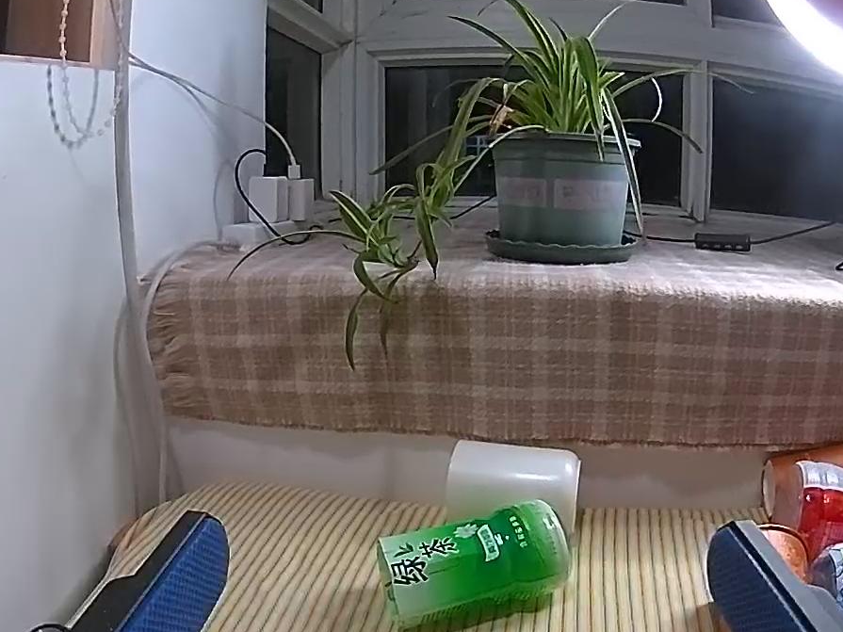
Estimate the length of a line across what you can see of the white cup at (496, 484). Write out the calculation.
True size ≈ 9.6 cm
Edges: (446, 479), (578, 494)
Size in the image = √((578 − 446)² + (494 − 479)²) = 133 px
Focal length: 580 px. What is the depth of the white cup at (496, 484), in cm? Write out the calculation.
Distance from the camera = focal length × true size / size in the image = 580 × 9.6 / 133 = 41.9 cm
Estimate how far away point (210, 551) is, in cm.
10.0
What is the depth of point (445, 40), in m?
1.056
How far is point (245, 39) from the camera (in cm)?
60.9
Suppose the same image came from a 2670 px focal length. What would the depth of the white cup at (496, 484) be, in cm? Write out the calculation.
Distance from the camera = focal length × true size / size in the image = 2670 × 9.6 / 133 = 192.7 cm
